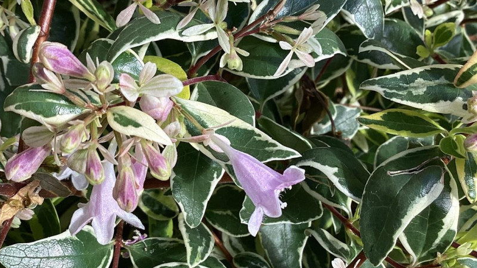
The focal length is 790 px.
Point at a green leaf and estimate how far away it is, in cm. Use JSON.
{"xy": [233, 132], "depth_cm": 15.4}
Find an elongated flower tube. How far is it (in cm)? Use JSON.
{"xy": [259, 182], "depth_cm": 14.8}
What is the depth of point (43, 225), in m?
0.186
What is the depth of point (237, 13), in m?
0.177
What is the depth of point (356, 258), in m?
0.175
